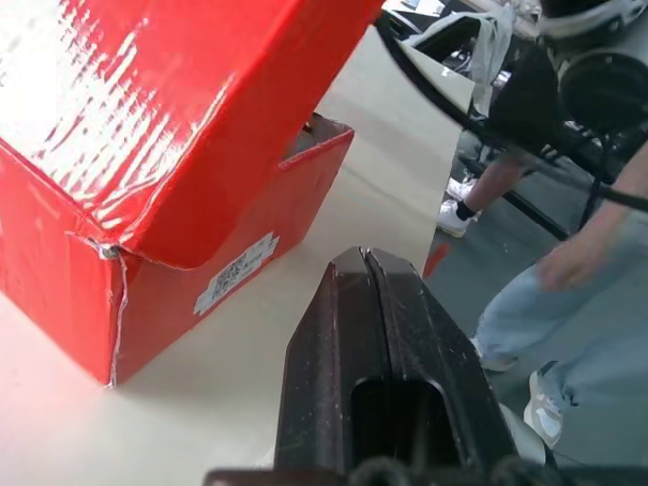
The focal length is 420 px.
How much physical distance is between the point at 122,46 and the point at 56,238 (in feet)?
0.18

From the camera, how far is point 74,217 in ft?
0.34

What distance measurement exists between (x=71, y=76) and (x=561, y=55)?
25.7 centimetres

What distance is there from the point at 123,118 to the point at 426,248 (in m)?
0.24

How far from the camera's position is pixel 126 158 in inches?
4.08

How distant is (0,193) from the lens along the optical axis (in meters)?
0.12

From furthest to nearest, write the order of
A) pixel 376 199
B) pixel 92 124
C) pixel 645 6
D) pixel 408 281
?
pixel 376 199, pixel 645 6, pixel 92 124, pixel 408 281

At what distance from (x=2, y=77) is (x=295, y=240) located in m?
0.16

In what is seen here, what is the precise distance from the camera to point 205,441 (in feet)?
0.52

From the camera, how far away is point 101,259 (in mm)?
106

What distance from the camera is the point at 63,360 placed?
0.16 m

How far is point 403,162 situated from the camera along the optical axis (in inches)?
14.96

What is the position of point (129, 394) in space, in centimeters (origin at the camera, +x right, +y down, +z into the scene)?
(-7.3, 5.7, 15.8)

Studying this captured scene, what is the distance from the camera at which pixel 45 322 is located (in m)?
0.16

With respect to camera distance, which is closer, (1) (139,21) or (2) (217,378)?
(1) (139,21)

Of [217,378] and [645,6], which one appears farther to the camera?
[645,6]

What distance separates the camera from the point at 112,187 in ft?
0.34

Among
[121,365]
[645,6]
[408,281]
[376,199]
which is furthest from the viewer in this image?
[376,199]

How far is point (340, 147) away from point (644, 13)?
184 mm

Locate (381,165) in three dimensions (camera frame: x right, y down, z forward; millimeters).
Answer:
(50, -67, 360)

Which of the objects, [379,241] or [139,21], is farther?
[379,241]

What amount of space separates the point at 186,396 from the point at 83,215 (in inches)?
3.67

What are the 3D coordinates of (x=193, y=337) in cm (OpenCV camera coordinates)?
(-5.7, 4.2, 18.6)
